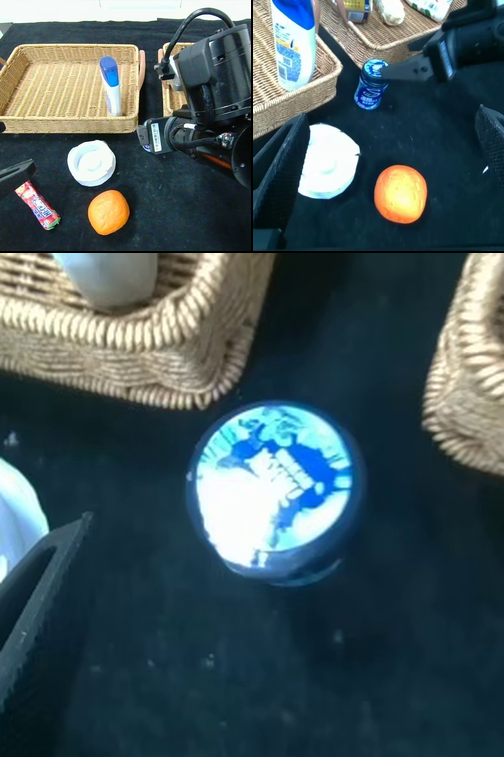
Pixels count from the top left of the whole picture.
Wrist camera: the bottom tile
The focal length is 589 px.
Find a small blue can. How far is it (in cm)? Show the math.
Pixel: (277, 490)
Edge pixels: (245, 575), (300, 407)
Size in the image = sqrt((300 - 245)^2 + (575 - 407)^2) = 177 px
Physical size ≈ 4.6 cm
Depth = focal length * physical size / size in the image = 589 * 4.6 / 177 = 15.3 cm
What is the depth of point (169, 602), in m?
0.234
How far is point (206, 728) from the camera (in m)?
0.229
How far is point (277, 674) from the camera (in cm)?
22.7
